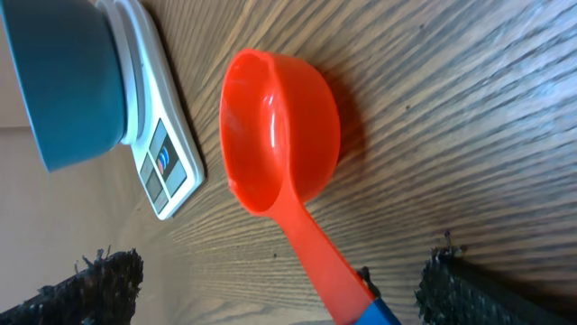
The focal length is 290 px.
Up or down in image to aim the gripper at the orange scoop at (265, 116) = Up.
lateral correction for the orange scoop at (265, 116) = Left by 9 millimeters.
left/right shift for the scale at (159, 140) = Left by 113 millimeters.
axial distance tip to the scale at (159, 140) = 169 millimeters.
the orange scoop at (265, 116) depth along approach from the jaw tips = 50 millimeters.
